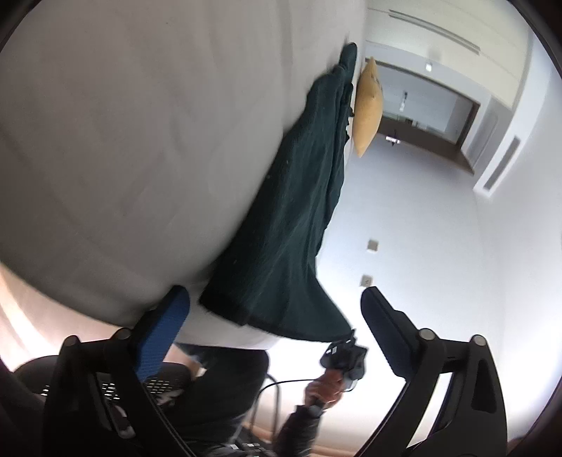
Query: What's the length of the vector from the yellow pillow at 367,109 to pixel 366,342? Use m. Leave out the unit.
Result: 1.80
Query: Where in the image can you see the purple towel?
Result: no purple towel visible
